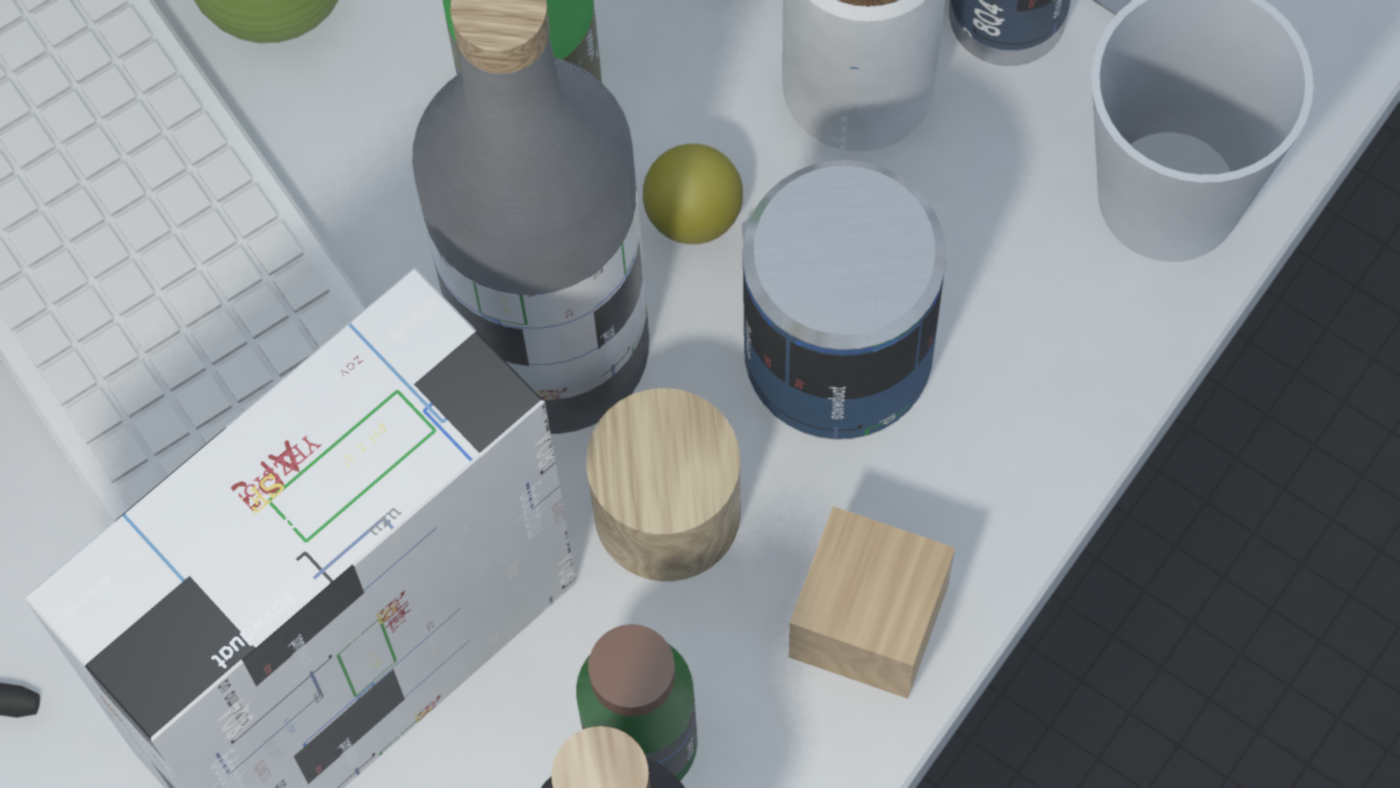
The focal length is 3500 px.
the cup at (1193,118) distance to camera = 4.5 ft.
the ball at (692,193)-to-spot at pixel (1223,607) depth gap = 3.1 ft.
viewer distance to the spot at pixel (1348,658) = 7.5 ft.
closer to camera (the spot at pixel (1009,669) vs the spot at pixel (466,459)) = The spot at pixel (466,459).
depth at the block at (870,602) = 4.2 ft.
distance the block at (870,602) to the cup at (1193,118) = 0.8 ft.
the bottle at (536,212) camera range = 3.9 ft.
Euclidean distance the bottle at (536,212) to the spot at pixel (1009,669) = 3.8 ft.
